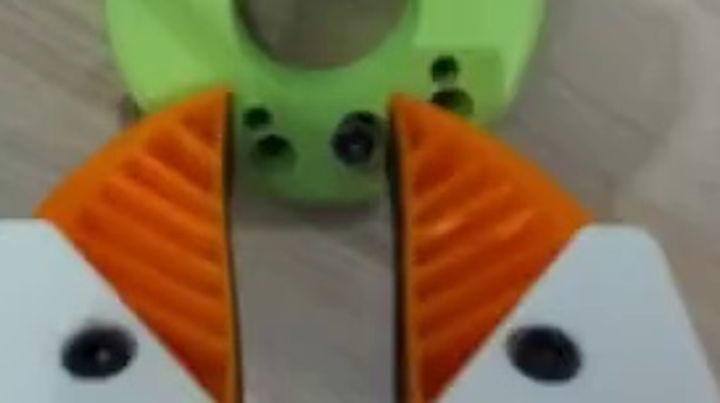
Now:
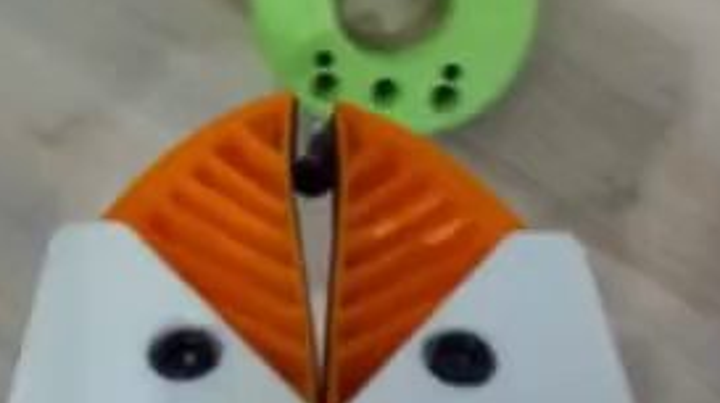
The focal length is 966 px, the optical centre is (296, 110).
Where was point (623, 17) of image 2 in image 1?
[647, 92]
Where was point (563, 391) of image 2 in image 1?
on the gripper
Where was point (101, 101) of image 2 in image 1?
out of view
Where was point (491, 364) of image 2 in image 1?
on the gripper
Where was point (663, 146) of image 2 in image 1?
[700, 262]
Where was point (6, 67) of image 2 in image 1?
out of view
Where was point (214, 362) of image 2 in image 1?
on the gripper
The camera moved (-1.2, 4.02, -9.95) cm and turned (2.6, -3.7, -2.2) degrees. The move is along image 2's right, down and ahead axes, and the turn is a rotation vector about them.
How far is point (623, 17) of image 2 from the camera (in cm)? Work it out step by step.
Match in image 1: (647, 92)
Lens distortion: small
Without the rotation = (647, 92) rotated by (-2.6, 3.7, 2.2) degrees = (719, 151)
Parallax in y = 151 - 17 = 134 px
Pixels from centre = 151 - 110 = 41 px
Depth = (focal length × move down - pixels from centre × move ahead) / parallax = (966 × 4.02 - 41 × (-9.95)) / 134 = (3883.32 - (-407.95)) / 134 = 4291.27 / 134 = 32.0 cm
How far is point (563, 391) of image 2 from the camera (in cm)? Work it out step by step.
Match in image 1: it moves with the camera, so can't triangulate
Depth ≈ 11.2 cm
